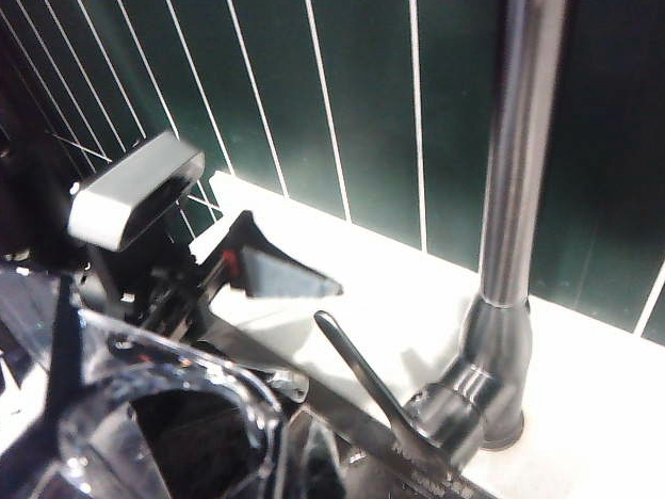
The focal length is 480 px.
(1) Guess how far the surface at (x=434, y=250) is from the lens.
(1) 122 centimeters
(2) 38 centimeters
(3) 219 centimeters
(4) 68 centimeters
Solution: (2)
(2) depth from camera for the surface at (x=432, y=61)
(1) 18 centimeters
(2) 44 centimeters
(3) 28 centimeters
Solution: (3)
(3) Need depth of the surface at (x=19, y=162) from the camera.
(1) 26 centimeters
(2) 52 centimeters
Solution: (1)
(4) Give me the direct distance from the surface at (x=19, y=162) to the surface at (x=432, y=61).
(1) 48 centimeters
(2) 23 centimeters
Solution: (2)
